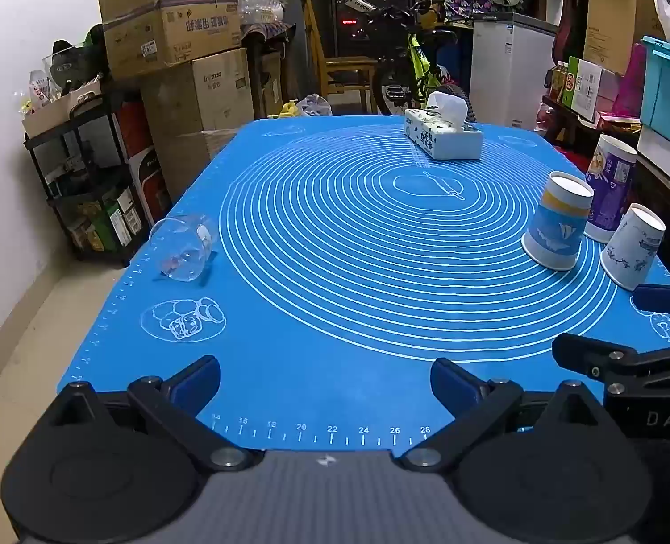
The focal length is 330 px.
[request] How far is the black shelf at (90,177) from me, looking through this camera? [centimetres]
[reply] The black shelf at (90,177) sits about 83.6 cm away.
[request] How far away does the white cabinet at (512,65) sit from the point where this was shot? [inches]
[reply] It's about 46.2 in away.
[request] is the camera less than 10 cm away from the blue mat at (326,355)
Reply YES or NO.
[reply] NO.
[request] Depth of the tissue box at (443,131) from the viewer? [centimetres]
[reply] I'd say 46.4 cm.
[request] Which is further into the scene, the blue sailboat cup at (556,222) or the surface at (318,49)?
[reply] The surface at (318,49) sits farther back.
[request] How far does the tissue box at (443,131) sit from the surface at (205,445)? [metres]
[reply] Approximately 0.516 m.
